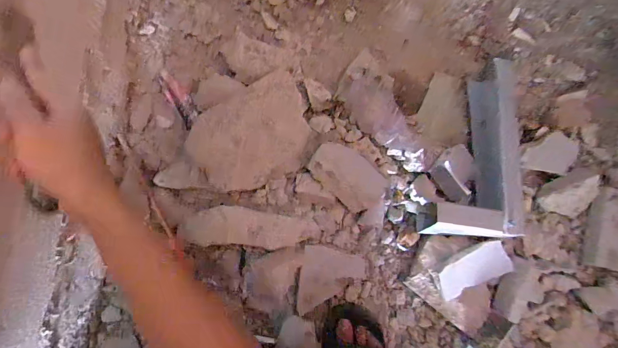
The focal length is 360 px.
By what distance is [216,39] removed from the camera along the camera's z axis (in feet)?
2.013

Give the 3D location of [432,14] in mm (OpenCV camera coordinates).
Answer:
(231, -298, 672)

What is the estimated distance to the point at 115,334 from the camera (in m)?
0.542

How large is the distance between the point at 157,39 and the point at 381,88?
0.387 m

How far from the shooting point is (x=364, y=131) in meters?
0.605

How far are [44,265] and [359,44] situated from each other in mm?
569

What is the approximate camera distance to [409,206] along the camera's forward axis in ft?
1.933

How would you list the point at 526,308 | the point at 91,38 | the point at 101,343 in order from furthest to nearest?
the point at 526,308 → the point at 101,343 → the point at 91,38

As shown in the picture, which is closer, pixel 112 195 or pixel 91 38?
pixel 91 38

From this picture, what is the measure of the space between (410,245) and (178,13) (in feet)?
1.820

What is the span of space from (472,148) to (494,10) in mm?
272

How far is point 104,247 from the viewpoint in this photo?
550mm

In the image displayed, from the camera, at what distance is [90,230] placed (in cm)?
54.0

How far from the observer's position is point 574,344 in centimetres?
59.9

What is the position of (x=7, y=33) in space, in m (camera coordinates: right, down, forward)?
(-0.271, -0.126, 0.323)

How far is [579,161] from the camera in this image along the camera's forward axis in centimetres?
58.3

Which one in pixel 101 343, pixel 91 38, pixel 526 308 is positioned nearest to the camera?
pixel 91 38

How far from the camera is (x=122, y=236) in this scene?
21.86 inches

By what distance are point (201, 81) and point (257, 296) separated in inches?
14.18

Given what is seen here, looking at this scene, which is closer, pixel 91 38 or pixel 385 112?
pixel 91 38

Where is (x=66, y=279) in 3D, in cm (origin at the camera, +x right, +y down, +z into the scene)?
(-30.5, 13.2, 45.1)

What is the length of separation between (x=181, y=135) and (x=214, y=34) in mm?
186
